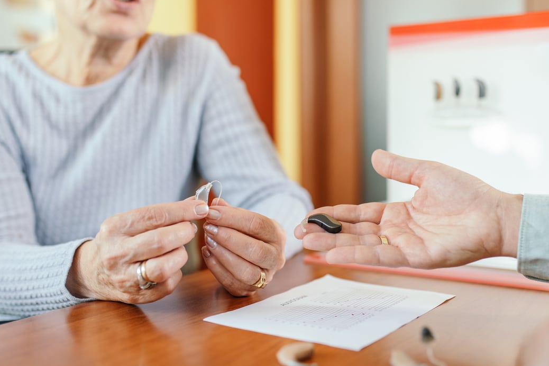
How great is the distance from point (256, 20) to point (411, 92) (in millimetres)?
1346

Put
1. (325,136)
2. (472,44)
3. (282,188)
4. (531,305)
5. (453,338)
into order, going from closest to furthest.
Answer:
(453,338) → (531,305) → (472,44) → (282,188) → (325,136)

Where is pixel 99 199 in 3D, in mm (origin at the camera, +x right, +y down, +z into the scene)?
(-400, 38, 1261)

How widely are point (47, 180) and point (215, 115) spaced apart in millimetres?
413

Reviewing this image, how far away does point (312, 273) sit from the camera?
3.30 feet

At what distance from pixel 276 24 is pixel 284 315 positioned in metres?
1.92

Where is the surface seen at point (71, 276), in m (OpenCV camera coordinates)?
(-0.32, 0.15, 0.86)

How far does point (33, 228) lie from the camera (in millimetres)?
1138

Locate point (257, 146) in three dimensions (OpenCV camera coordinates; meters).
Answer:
(-0.04, -0.09, 1.32)

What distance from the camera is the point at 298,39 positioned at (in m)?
2.36

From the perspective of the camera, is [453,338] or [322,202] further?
[322,202]

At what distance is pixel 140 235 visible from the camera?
75 centimetres

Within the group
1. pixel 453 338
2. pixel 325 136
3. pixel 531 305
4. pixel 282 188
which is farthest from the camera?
pixel 325 136

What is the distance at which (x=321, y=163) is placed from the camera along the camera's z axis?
239 centimetres

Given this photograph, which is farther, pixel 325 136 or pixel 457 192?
pixel 325 136

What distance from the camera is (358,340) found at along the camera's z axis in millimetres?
640

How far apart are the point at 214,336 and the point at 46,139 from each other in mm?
745

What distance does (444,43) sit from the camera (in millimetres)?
1102

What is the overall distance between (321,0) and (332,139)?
0.58m

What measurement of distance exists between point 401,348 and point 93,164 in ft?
2.83

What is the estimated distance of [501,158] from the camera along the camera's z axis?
3.40 feet

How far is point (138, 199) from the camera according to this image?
50.9 inches

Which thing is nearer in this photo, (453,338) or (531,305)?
(453,338)
